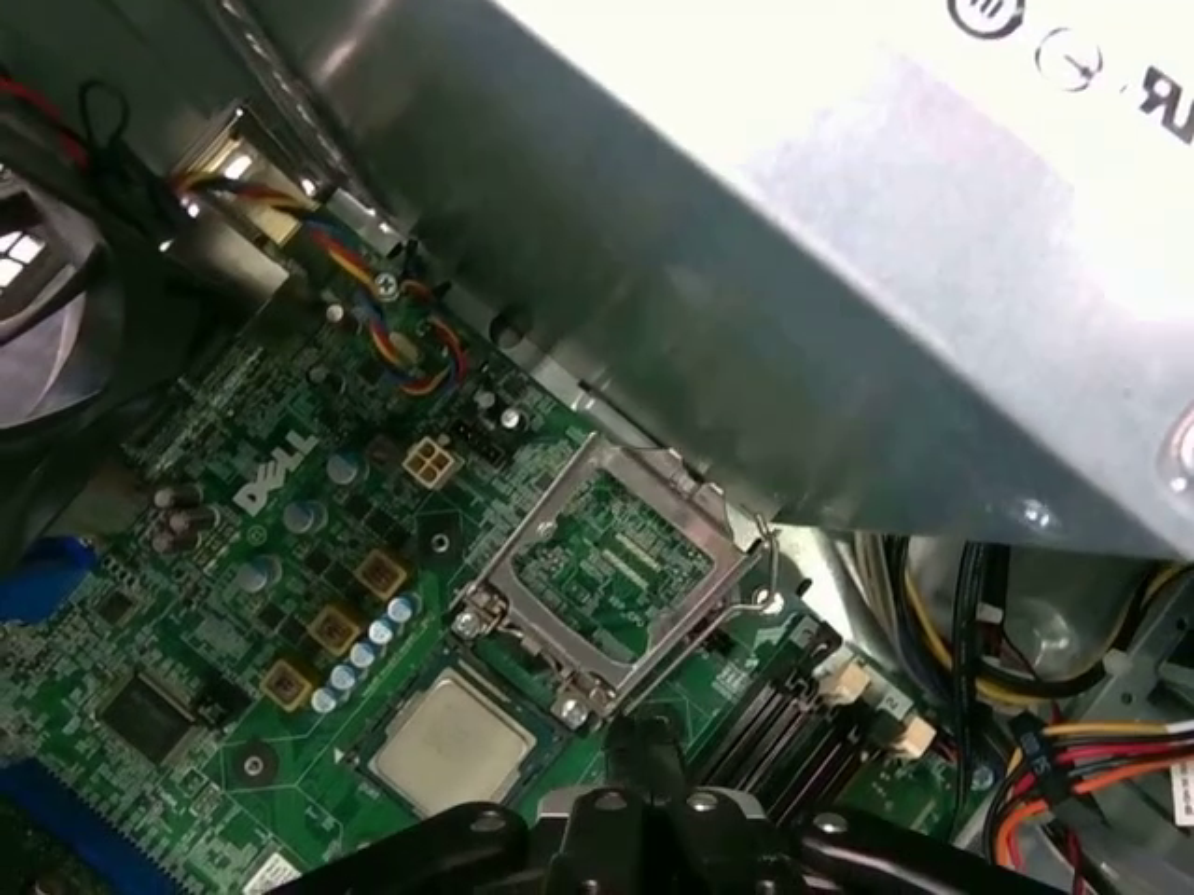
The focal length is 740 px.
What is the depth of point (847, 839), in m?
0.10
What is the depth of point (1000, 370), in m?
0.06
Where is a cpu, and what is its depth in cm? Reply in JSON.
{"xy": [450, 741], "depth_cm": 18.8}
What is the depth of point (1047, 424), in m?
0.06
